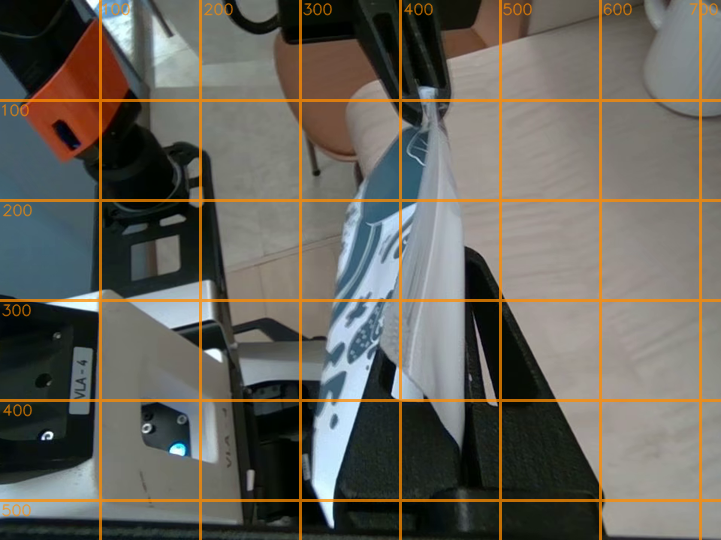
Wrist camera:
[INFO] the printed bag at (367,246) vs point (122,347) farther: Point (122,347)
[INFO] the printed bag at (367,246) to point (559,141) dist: 12.8 inches
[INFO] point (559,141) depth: 16.1 inches
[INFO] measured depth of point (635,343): 12.3 inches
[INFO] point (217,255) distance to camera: 24.1 inches
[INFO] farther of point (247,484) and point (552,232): Point (247,484)
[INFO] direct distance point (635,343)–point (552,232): 4.1 inches
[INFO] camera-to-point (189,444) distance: 20.3 inches
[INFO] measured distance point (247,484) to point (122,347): 9.3 inches
